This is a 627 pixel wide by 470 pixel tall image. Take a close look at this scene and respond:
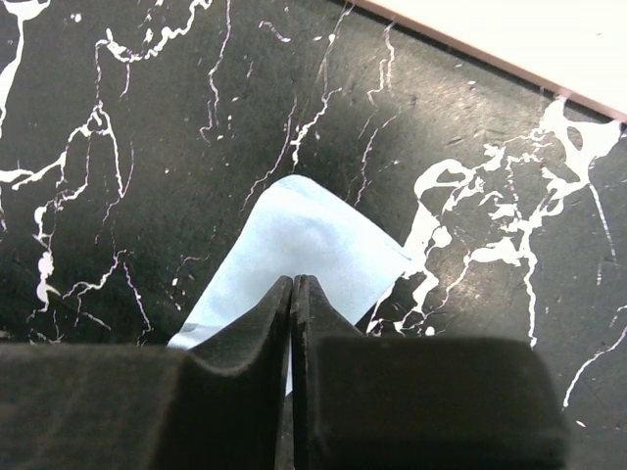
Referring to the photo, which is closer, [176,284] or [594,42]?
[594,42]

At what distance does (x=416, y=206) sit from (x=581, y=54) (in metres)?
0.07

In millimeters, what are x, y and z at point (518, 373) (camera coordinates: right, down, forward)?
(17, 11, 33)

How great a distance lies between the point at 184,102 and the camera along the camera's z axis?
15.9 centimetres

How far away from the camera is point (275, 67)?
0.15 metres

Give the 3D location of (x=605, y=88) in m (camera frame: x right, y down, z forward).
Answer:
(0.100, -0.051, 0.130)

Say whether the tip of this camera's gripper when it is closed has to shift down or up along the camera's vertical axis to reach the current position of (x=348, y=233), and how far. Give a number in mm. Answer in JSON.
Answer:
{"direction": "up", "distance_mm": 19}

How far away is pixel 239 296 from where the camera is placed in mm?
180

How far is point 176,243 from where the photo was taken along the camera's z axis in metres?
0.18

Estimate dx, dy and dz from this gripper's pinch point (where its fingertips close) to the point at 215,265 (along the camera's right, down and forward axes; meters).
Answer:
(-0.038, -0.004, 0.029)

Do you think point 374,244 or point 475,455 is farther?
point 374,244

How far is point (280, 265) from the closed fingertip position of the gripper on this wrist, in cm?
2.4

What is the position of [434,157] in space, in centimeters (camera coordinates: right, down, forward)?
(4.7, -3.2, 15.0)

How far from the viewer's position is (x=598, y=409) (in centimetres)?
16.7

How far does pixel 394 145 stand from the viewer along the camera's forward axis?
5.94 inches

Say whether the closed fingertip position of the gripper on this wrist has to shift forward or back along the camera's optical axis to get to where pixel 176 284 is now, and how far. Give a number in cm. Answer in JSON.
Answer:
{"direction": "forward", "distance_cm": 3.5}

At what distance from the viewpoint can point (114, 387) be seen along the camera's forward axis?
0.103 feet

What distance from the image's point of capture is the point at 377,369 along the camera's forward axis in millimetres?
33

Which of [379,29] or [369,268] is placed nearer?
[379,29]

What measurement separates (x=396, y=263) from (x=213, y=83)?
10.6cm

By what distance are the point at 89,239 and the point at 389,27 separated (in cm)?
16.3

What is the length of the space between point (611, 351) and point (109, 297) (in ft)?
0.76

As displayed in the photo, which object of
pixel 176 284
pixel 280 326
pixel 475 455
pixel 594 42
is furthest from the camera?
pixel 176 284

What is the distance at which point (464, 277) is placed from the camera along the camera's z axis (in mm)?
161

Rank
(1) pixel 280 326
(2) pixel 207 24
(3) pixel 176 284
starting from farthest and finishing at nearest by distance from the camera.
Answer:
(3) pixel 176 284 > (2) pixel 207 24 > (1) pixel 280 326

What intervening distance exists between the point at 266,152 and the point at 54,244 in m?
0.12

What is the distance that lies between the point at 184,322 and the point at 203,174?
0.07m
